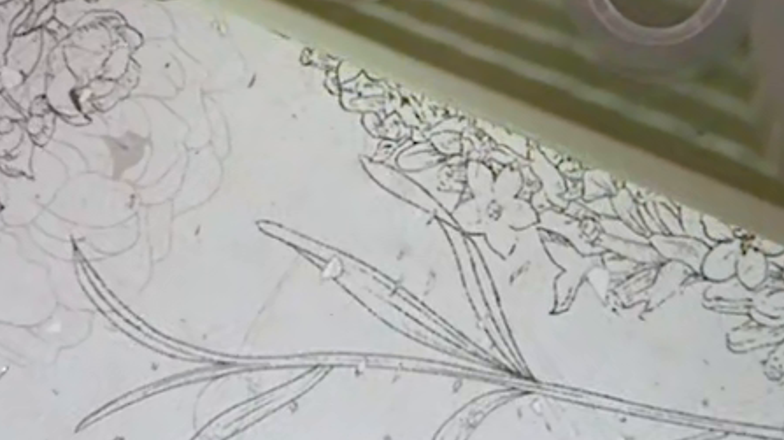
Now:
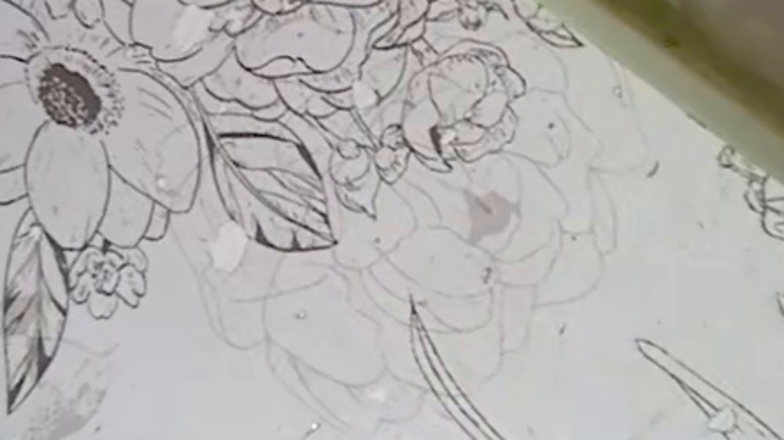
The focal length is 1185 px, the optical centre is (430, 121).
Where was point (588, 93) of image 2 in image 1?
[193, 32]
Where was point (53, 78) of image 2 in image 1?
out of view
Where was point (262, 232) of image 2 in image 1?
out of view
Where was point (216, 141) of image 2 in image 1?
out of view
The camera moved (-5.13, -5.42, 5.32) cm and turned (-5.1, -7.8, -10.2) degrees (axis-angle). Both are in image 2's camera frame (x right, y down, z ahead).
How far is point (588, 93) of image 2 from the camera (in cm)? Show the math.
Same point in image 1: (193, 32)
Lens distortion: small
Corrected for the turn = (193, 32) rotated by (5.1, 7.8, 10.2) degrees = (383, -99)
Parallax in x = 383 - 588 = -205 px
Pixels from centre = 383 - 430 = -47 px
Depth = (focal length · move right - pixels from centre · move ahead) / parallax = (1185 · (-5.13) - (-47) · 5.32) / (-205) = (-6079.05 - (-250.04)) / (-205) = -5829.01 / (-205) = 28.4 cm
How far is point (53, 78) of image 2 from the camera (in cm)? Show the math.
Same point in image 1: out of view, so can't triangulate
Depth by eye ≈ 33.6 cm
